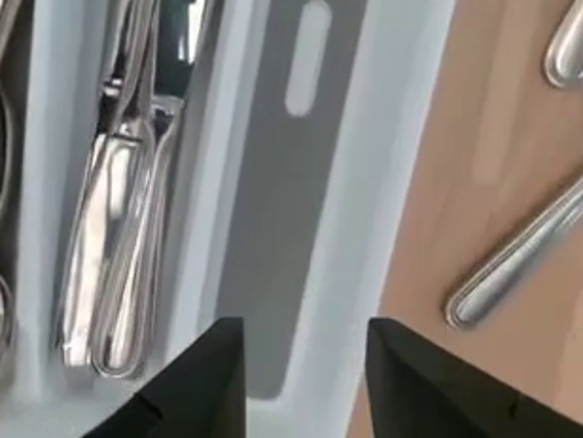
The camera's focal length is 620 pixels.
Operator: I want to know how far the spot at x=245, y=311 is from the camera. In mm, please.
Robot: about 257 mm
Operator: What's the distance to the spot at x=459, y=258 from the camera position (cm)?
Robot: about 26.7 cm
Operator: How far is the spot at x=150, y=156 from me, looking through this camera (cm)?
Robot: about 22.7 cm
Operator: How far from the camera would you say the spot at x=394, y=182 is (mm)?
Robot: about 205 mm
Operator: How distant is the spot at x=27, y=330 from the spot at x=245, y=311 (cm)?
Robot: about 8.7 cm
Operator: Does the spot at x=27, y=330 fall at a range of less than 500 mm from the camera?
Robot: yes
